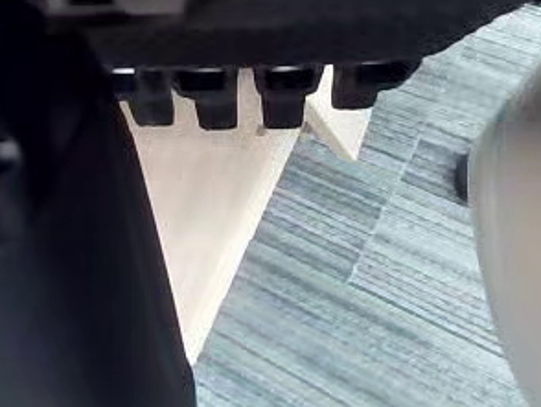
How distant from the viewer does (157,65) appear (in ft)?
0.237

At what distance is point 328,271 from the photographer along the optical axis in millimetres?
612

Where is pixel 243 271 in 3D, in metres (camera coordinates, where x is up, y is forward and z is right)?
(-0.078, 0.637, -0.031)

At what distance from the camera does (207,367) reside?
64.4cm

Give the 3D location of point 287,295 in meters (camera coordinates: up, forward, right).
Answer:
(-0.103, 0.623, 0.019)

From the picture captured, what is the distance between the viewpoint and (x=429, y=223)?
0.589 m

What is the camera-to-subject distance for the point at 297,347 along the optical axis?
61.8 cm

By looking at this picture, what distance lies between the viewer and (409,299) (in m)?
0.589

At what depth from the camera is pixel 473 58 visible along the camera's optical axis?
1.925 ft

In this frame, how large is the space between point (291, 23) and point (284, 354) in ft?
1.933

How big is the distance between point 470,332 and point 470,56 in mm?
279

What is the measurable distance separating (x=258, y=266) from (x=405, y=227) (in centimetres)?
16.6

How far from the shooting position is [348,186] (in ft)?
2.007

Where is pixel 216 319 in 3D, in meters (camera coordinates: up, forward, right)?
(-0.136, 0.645, -0.064)

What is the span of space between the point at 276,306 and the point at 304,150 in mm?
178

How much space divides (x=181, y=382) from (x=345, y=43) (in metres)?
0.050

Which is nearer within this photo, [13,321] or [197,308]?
[13,321]

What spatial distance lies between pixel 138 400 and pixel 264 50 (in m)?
0.045

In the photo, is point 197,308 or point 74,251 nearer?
point 74,251

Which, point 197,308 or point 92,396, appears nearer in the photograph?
point 92,396

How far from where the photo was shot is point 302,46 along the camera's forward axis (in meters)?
0.070
